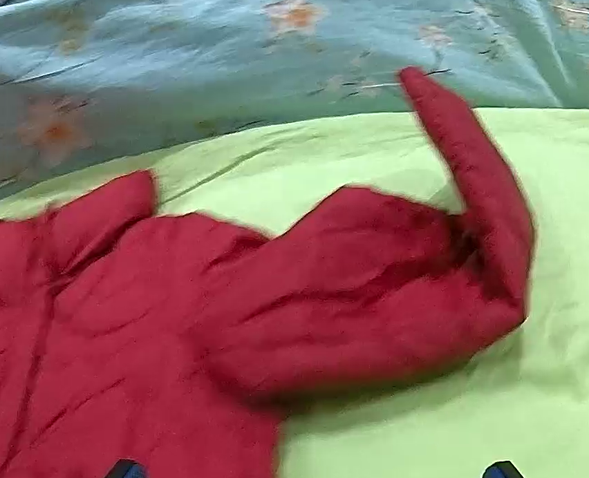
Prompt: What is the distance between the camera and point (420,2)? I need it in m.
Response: 0.473 metres

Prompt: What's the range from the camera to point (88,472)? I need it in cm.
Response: 19.9 centimetres

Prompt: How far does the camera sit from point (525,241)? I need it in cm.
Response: 24.0 centimetres

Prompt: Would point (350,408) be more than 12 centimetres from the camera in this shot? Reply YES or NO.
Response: YES

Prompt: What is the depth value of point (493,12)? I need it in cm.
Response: 47.4 centimetres

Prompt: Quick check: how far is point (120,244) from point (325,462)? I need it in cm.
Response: 29.1 centimetres

